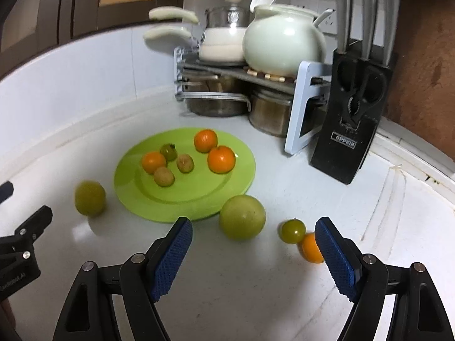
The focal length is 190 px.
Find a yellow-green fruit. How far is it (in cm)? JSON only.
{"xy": [89, 193], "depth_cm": 17.6}
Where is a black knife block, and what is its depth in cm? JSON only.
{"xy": [344, 143], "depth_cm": 27.4}
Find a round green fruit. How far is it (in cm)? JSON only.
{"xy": [243, 216], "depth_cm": 18.2}
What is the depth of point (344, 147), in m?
0.277
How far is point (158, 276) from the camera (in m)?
0.063
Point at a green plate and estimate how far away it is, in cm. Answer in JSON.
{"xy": [199, 193], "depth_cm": 24.6}
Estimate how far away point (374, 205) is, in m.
0.262
